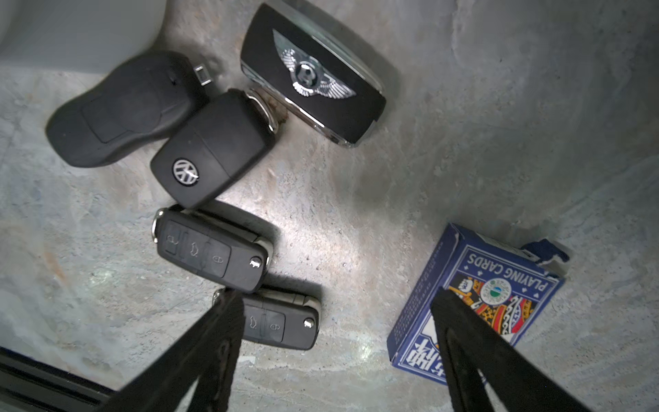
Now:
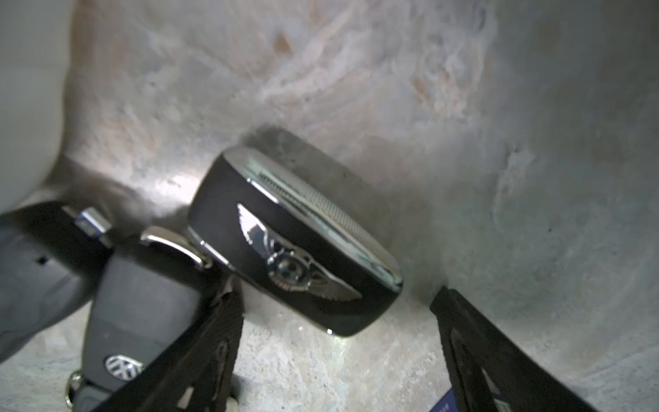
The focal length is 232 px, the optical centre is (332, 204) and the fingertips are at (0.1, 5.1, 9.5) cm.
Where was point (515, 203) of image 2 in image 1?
[468, 39]
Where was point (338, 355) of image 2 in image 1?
[349, 199]
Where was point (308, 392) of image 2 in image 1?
[326, 242]
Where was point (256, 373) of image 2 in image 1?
[286, 220]
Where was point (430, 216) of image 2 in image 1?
[406, 57]
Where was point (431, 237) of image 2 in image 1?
[409, 76]
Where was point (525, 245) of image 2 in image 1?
[484, 77]
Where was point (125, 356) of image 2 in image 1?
[191, 162]
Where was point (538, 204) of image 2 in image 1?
[486, 40]
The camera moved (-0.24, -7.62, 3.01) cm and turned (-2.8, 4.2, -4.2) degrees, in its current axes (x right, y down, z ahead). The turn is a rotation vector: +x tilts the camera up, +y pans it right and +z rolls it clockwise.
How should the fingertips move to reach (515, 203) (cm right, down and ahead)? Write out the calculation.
Same point in image 1: (468, 39)
Lens distortion: small, but non-square pixels can throw off triangulation
Depth by eye ≈ 8.6 cm
Right of the camera = (x - centre x) * depth / focal length = (515 - 332) * 8.6 / 232 = 6.8 cm
Down from the camera = (y - centre y) * depth / focal length = (203 - 204) * 8.6 / 232 = 0.0 cm
Offset = (right, down, depth) - fingertips = (6.8, 0.0, 8.6) - (0.1, 5.1, 9.5) = (6.7, -5.1, -0.9) cm
Between the fingers? no
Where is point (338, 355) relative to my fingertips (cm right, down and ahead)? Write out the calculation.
Same point in image 1: (349, 199)
Lens distortion: small
With the camera's turn undone = (349, 199) rotated by (2.8, -4.2, 4.2) degrees = (333, 188)
Shift in y = 188 - 355 = -167 px
Pixels from centre = 188 - 204 = -16 px
Depth = (focal length * move down - pixels from centre * move ahead) / shift = (232 * (-7.62) - (-16) * 3.01) / (-167) = (-1767.84 - (-48.16)) / (-167) = -1719.68 / (-167) = 10.3 cm
Right of the camera ≈ 0.3 cm
Down from the camera ≈ 6.3 cm
Offset = (right, down, depth) - fingertips = (0.3, 6.3, 10.3) - (0.1, 5.1, 9.5) = (0.2, 1.2, 0.8) cm
Between the fingers? maybe
